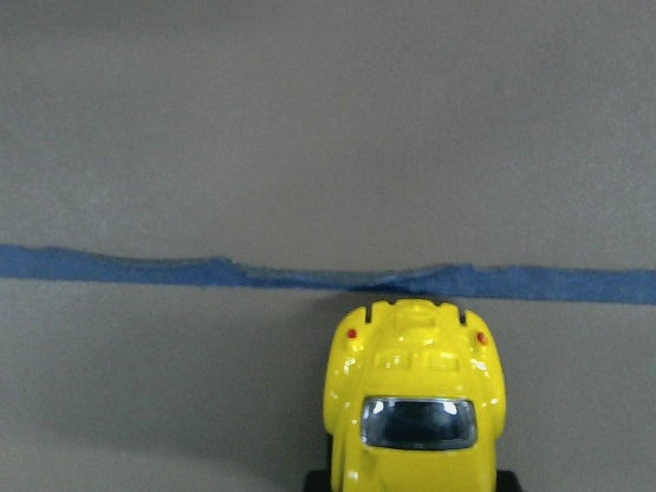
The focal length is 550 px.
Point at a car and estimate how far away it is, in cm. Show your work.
Position in the image: (415, 396)
Edge pixels: (324, 395), (505, 395)
Apparent size = 505 − 324 = 181 px
Actual size ≈ 4.6 cm
Distance from the camera = focal length × actual size / apparent size = 550 × 4.6 / 181 = 14.0 cm
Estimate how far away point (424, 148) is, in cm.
15.6
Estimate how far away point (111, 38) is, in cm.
15.6
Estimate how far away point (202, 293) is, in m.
0.166
